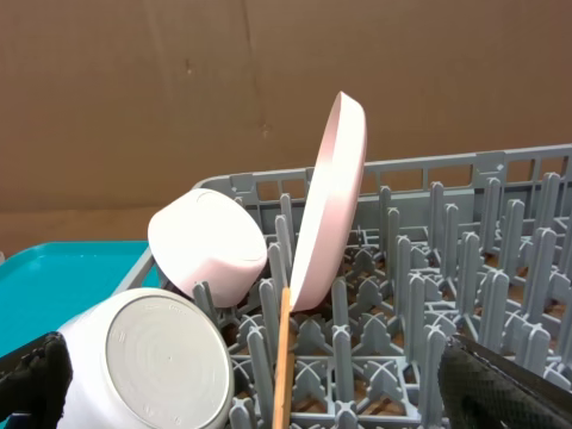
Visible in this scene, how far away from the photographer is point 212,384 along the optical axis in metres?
0.218

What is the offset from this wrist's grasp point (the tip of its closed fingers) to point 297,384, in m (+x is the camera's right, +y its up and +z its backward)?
(0.016, -0.089, -0.188)

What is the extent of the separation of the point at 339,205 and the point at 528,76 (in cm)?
41.5

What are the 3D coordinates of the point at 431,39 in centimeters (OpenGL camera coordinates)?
(18.4, 22.2, -50.4)

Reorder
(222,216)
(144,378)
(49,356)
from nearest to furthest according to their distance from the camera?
(49,356) < (144,378) < (222,216)

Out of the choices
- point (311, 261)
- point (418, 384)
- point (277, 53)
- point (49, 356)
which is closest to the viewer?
point (49, 356)

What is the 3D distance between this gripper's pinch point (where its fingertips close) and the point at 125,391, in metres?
0.124

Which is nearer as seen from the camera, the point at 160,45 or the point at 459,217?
the point at 459,217

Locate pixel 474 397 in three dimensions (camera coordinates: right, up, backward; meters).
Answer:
(0.039, -0.038, -0.084)

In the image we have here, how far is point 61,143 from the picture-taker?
2.228 feet

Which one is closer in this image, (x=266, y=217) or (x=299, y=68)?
(x=266, y=217)

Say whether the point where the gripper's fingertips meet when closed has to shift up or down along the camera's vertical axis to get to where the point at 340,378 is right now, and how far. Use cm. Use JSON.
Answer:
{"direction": "down", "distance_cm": 8.3}

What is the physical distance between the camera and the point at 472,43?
500mm

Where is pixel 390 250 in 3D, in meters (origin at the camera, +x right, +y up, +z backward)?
(0.106, -0.037, -0.408)

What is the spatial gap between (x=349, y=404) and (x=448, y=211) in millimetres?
189

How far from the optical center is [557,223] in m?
0.440

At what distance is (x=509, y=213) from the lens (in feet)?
1.150

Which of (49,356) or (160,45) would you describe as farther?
(160,45)

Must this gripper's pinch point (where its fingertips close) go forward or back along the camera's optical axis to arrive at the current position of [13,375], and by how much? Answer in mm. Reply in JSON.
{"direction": "back", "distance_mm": 25}

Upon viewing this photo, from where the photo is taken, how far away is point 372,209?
467mm

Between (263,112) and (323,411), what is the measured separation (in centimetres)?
42.6

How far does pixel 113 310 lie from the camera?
20.7 centimetres

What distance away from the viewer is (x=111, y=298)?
0.222m

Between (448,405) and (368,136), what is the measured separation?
0.509 metres

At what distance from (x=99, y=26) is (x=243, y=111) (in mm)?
258

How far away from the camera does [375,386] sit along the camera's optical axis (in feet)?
0.898

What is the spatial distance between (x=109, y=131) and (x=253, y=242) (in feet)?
1.421
